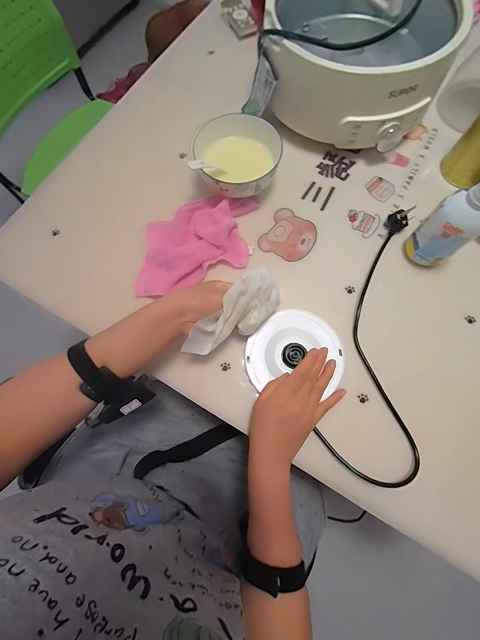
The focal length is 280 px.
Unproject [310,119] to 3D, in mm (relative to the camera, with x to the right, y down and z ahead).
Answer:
(121, -342, 477)

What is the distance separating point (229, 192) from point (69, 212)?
34.8 cm

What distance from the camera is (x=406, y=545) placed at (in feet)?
4.336

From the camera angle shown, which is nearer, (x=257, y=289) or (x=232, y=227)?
(x=257, y=289)

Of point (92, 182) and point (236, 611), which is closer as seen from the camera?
point (236, 611)

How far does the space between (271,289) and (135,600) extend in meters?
0.317

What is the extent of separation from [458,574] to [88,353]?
64.77 inches

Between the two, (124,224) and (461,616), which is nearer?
(124,224)

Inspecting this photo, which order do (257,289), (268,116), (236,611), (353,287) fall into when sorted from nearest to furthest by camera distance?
(236,611)
(257,289)
(353,287)
(268,116)

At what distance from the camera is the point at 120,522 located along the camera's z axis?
0.837 feet

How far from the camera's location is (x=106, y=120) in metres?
0.551

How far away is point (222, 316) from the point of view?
35.3 centimetres

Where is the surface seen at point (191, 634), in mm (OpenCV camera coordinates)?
(-33, 211, 188)

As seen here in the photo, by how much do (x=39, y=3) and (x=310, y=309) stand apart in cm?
106.4

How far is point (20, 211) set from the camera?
1.626ft

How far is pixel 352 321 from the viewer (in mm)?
421

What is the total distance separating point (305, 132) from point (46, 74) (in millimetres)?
851

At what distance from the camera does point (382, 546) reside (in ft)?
4.557

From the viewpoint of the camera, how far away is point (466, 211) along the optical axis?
345mm

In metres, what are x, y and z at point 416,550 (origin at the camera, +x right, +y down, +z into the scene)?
(0.808, 1.056, 1.281)

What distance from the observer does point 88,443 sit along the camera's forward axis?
46.9 cm

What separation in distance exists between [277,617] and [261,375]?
0.843ft

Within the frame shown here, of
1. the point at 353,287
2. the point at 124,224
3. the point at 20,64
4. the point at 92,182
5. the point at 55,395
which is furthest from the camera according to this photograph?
the point at 20,64
